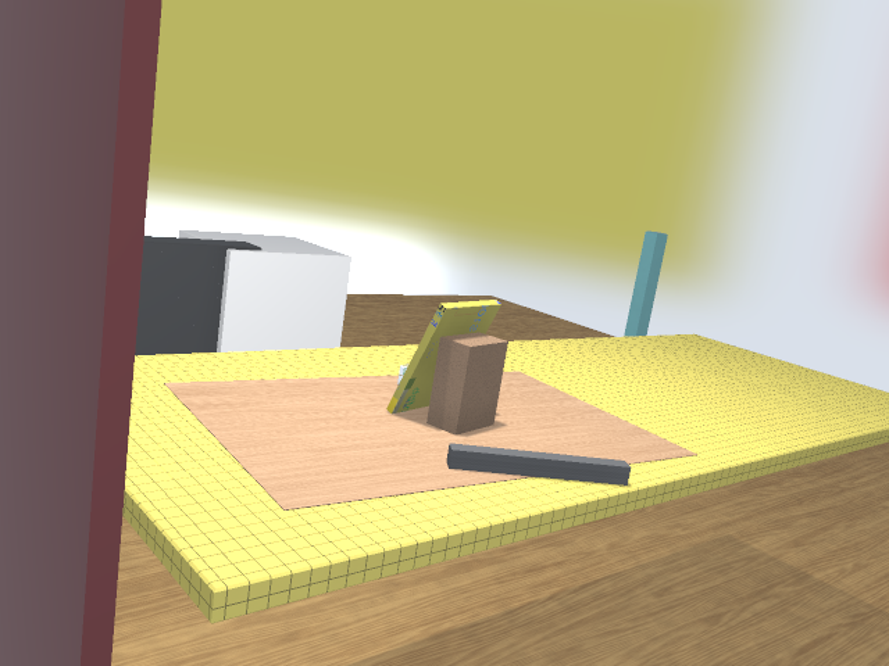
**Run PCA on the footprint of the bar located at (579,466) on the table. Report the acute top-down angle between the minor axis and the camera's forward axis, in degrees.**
8 degrees

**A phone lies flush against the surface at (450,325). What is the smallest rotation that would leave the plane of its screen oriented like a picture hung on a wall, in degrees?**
21 degrees

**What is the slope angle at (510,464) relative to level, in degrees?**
89 degrees

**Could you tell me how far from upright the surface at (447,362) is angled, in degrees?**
0 degrees

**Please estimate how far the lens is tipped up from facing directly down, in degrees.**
78 degrees

